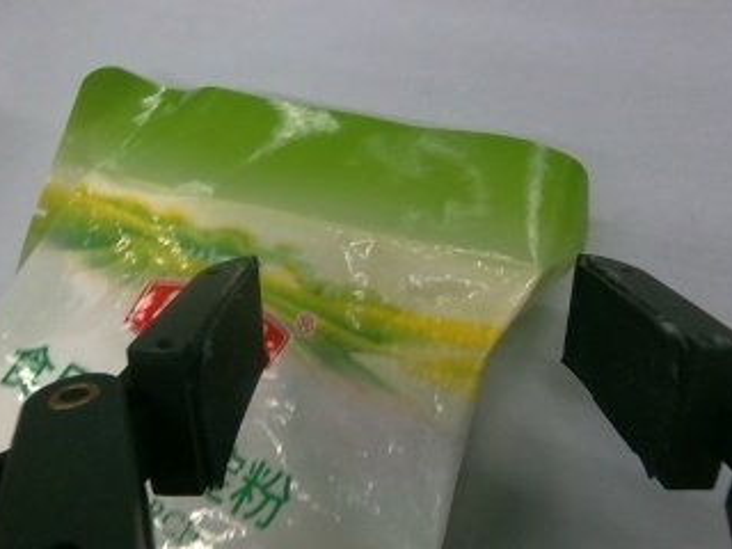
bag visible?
yes
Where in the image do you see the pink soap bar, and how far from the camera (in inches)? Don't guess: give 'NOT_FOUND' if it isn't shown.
NOT_FOUND
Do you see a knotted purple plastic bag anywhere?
no
